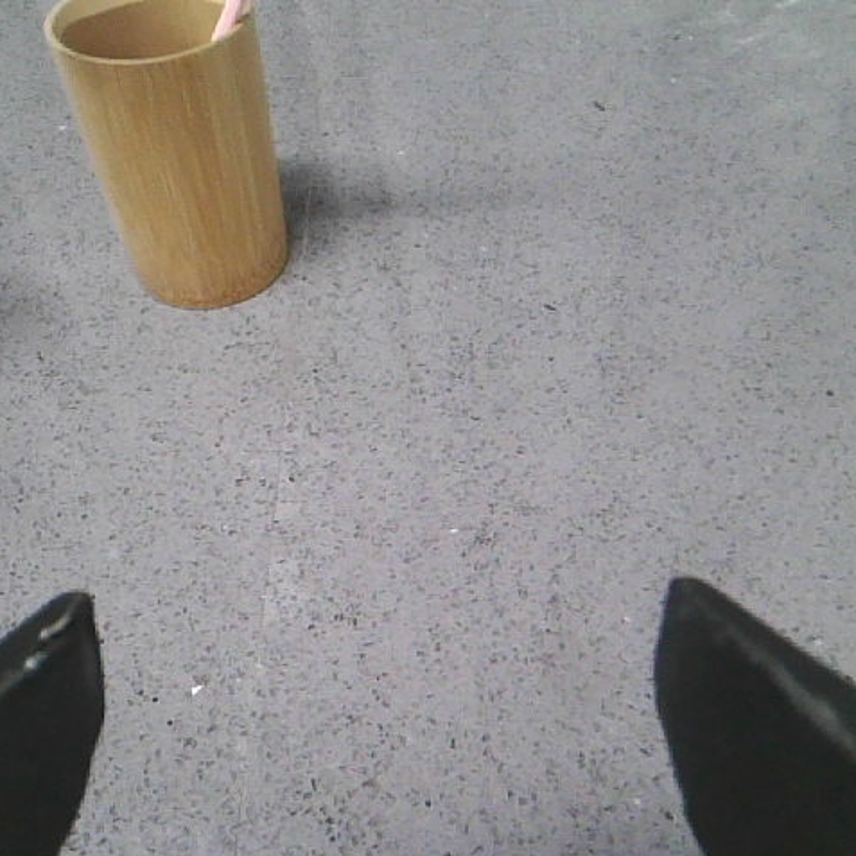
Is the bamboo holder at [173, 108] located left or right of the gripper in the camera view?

left

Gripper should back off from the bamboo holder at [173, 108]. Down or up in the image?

down

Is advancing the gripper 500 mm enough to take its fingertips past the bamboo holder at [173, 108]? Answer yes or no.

Yes.

